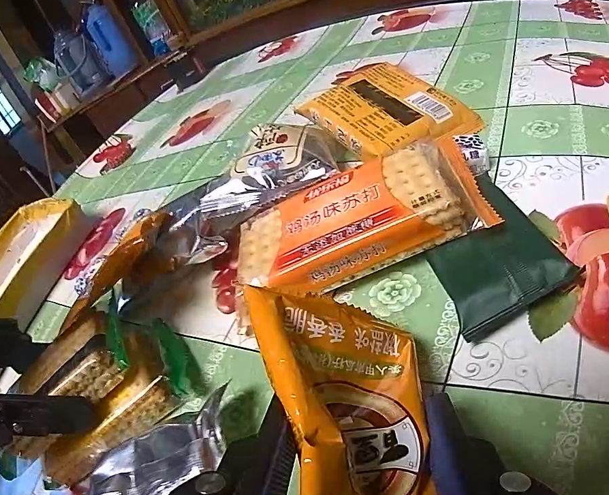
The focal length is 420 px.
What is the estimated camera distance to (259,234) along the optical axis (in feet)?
0.680

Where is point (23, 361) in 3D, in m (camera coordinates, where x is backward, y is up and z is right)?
(-0.193, -0.057, -0.162)

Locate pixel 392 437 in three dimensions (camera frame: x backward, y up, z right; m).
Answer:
(-0.103, -0.051, 0.023)

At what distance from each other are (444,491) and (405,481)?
21 mm

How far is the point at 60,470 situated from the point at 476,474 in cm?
19.3

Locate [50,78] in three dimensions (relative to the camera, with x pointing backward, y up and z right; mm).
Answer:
(-1691, 867, -1279)

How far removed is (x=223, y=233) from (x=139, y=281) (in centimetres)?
5.9

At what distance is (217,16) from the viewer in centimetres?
134.1

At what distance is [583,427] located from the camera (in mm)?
100

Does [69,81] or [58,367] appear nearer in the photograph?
[58,367]

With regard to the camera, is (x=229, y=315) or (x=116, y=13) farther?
(x=116, y=13)

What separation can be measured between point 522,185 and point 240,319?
6.03 inches

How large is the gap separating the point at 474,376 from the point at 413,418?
0.037m

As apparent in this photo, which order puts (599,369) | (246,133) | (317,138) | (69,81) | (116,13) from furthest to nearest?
(69,81), (116,13), (246,133), (317,138), (599,369)

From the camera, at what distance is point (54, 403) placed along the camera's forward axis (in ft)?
0.509

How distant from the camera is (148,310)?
0.241m

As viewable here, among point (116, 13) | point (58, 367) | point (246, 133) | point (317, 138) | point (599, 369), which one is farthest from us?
point (116, 13)

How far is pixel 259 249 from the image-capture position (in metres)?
0.198

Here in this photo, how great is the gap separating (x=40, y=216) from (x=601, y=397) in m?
0.548

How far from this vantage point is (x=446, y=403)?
0.334 feet

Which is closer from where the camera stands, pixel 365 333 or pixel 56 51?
pixel 365 333

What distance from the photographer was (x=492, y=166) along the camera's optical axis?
0.205 m

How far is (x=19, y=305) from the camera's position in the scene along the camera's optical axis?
1.025ft
